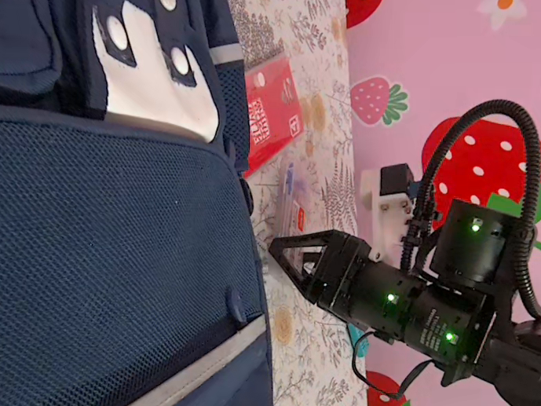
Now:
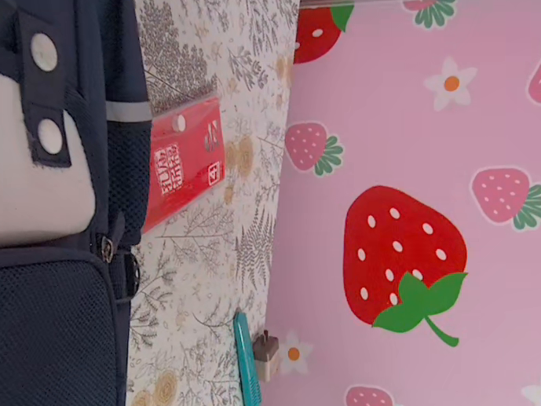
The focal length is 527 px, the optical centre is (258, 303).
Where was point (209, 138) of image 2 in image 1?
[285, 94]
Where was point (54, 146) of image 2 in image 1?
[183, 68]
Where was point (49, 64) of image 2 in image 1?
[171, 4]
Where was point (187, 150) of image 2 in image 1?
[269, 104]
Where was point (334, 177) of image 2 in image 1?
[402, 122]
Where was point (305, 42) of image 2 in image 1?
[354, 6]
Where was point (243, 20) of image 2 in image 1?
out of view
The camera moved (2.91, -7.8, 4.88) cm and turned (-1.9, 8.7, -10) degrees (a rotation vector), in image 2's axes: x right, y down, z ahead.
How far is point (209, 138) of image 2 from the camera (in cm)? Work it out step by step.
Match in image 1: (285, 94)
Lens distortion: small, but non-square pixels can throw off triangulation
Estimated depth ≈ 49.6 cm
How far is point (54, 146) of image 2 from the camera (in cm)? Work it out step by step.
Match in image 1: (183, 68)
Lens distortion: small, but non-square pixels can throw off triangulation
Estimated depth ≈ 23.5 cm
